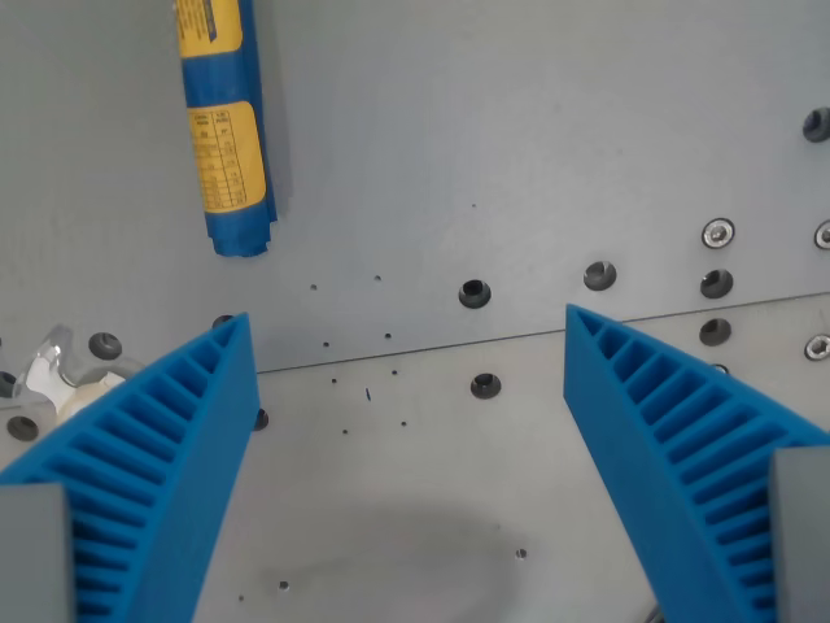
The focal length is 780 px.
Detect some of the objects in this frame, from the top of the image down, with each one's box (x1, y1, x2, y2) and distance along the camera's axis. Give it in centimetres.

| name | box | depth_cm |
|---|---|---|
| blue cylindrical tube | [176, 0, 276, 257] | 34.8 |
| clear plastic object | [13, 326, 143, 426] | 45.5 |

